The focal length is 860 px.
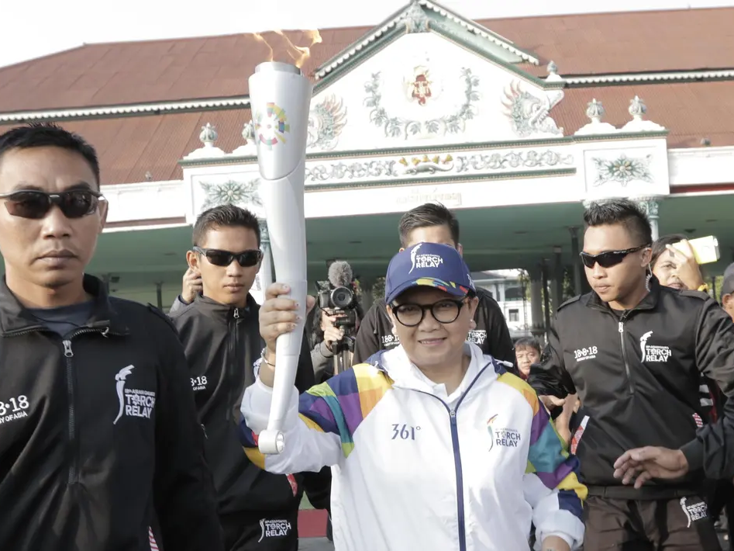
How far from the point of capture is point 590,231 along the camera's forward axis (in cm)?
395

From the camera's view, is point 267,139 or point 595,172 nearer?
point 267,139

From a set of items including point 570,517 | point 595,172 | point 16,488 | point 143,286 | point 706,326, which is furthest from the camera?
point 143,286

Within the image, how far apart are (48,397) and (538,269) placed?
26205 mm

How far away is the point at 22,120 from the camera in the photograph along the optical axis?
63.5 ft

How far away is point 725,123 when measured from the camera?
17.6 m

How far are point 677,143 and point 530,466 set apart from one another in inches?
607

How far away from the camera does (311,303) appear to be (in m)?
3.73

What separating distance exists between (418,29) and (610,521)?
543 inches

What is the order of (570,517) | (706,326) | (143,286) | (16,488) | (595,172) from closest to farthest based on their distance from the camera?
(16,488), (570,517), (706,326), (595,172), (143,286)

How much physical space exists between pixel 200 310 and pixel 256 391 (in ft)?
5.65

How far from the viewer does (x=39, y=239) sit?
2.03 metres

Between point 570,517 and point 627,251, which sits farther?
point 627,251

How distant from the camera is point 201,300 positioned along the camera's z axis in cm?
396

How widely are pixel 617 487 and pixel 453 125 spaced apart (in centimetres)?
1288

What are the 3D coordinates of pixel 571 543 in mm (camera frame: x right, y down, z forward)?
(590, 773, 2483)

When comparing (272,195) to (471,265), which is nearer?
(272,195)

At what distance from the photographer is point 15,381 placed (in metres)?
1.93

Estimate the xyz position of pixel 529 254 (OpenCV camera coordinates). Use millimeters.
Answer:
(4705, -594, 24879)

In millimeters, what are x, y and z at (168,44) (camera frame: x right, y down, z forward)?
(-5895, -6851, 25557)

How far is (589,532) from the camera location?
3.91 metres

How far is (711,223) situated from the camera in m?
20.4

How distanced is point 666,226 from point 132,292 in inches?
681
